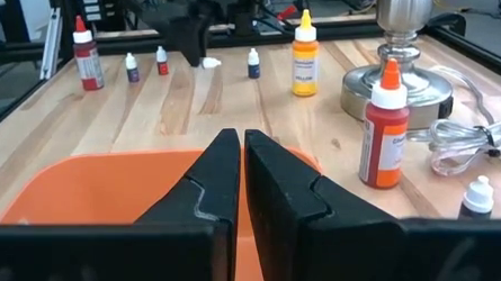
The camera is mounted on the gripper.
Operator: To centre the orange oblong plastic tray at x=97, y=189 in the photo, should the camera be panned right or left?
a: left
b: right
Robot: a
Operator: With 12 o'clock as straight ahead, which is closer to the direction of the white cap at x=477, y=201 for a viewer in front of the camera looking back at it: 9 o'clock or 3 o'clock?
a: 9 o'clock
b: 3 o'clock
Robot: a
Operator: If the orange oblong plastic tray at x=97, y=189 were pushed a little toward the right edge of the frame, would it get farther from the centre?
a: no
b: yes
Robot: a
